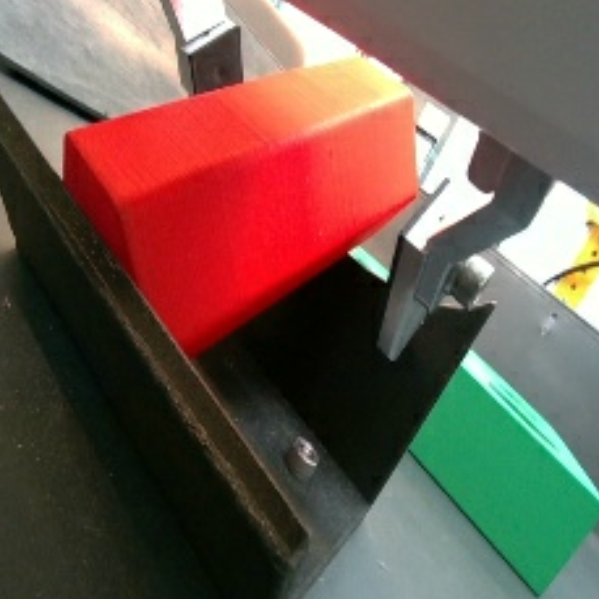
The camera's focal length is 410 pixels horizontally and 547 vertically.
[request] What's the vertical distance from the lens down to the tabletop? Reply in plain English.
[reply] The camera is at 2.7in.
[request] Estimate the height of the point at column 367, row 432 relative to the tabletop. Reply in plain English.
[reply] It's 0.9in up.
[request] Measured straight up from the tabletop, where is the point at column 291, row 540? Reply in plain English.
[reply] It's 1.4in up.
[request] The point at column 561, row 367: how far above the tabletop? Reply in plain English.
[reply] Its height is 3.6in.
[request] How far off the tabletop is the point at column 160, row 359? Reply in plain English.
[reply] It's 1.4in up.
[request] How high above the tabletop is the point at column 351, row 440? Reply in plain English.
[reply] It's 0.6in up.
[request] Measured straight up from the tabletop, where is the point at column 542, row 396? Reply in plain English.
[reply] It's 2.4in up.
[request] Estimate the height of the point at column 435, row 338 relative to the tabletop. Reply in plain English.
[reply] It's 2.2in up.
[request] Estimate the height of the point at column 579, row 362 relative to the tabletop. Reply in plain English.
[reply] It's 4.2in up.
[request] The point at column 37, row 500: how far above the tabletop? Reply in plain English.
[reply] It's 0.0in up.
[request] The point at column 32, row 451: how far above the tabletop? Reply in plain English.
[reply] It's 0.0in up.
